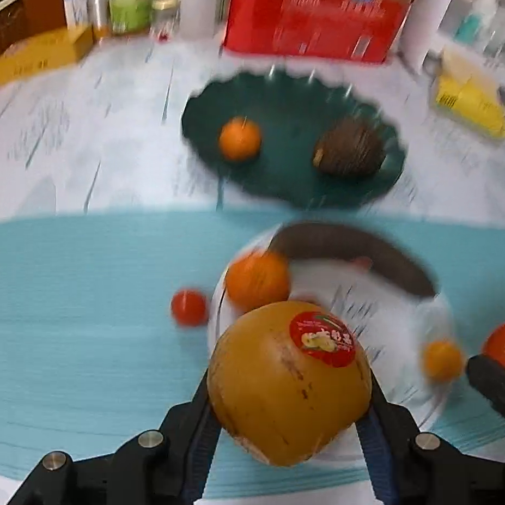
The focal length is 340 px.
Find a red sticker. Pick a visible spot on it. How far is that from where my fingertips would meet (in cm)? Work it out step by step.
Where the fingertips would meet: pixel (283, 379), depth ≈ 13.1 cm
Red sticker: pixel (323, 340), depth ≈ 8.9 cm
Forward = object depth - fingertip depth = 8.9 - 13.1 = -4.2 cm
Right of the fingertips ≈ 1.1 cm
Down from the fingertips ≈ -2.2 cm
Distance = √(forward² + right² + down²) = √((-4.2)² + 1.1² + (-2.2)²) = 4.9 cm
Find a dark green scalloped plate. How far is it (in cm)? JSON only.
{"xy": [286, 114], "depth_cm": 35.1}
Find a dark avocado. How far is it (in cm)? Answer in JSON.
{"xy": [349, 155], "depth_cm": 27.9}
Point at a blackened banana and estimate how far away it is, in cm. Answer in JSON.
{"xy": [357, 256], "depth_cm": 25.7}
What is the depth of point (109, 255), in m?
0.245
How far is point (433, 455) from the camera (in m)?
0.067
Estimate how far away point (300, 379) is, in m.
0.082
